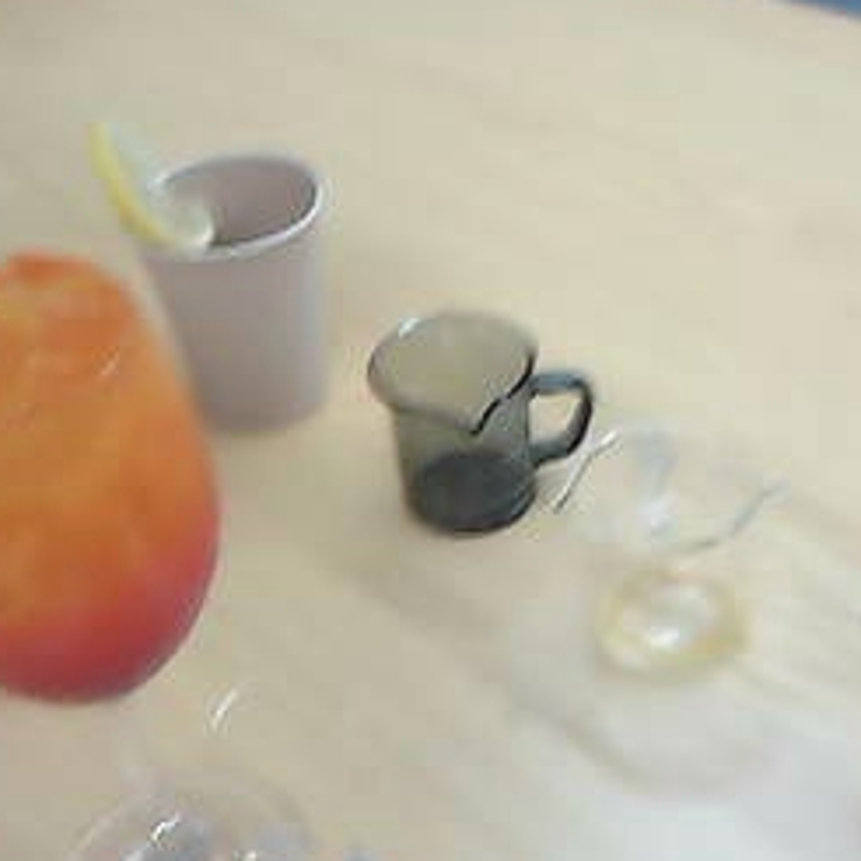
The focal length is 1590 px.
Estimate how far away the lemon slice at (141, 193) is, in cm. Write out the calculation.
Physical size ≈ 5.6 cm
Endpoints: (93, 147), (202, 251)
Size in the image = √((202 - 93)² + (251 - 147)²) = 151 px
Distance = focal length · physical size / size in the image = 1590 · 5.6 / 151 = 59.0 cm
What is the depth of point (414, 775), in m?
0.491
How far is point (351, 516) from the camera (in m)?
0.588
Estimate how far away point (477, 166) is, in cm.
78.5
